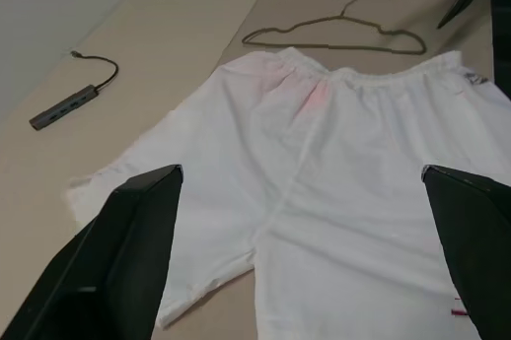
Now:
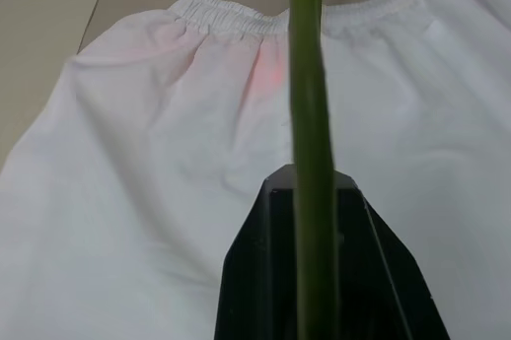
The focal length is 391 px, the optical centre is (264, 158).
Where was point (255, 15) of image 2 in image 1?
[320, 67]
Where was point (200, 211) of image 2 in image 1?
[267, 148]
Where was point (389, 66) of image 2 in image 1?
[374, 109]
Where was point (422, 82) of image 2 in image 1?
[386, 120]
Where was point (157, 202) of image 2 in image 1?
[248, 140]
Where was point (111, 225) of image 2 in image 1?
[225, 145]
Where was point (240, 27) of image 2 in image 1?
[310, 72]
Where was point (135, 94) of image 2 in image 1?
[249, 91]
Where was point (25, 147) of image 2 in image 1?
[186, 103]
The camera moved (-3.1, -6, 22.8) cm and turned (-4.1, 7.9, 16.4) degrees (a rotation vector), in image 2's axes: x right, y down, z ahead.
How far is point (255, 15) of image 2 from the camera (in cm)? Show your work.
Match in image 1: (320, 67)
Lens distortion: small
With the camera's turn undone = (320, 67) rotated by (4.1, -7.9, -16.4) degrees = (235, 33)
Parallax in x = 235 - 255 = -20 px
Pixels from centre = 235 - 264 = -29 px
Depth = (focal length × move right - pixels from centre × move ahead) / parallax = (391 × (-3.1) - (-29) × 22.8) / (-20) = (-1212.1 - (-661.2)) / (-20) = -550.9 / (-20) = 27.5 cm
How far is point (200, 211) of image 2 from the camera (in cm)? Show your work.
Match in image 1: (267, 148)
Lens distortion: small
With the camera's turn undone = (267, 148) rotated by (4.1, -7.9, -16.4) degrees = (206, 127)
Parallax in y = 127 - 211 = -84 px
Pixels from centre = 127 - 158 = -31 px
Depth = (focal length × move down - pixels from centre × move ahead) / parallax = (391 × (-6) - (-31) × 22.8) / (-84) = (-2346 - (-706.8)) / (-84) = -1639.2 / (-84) = 19.5 cm
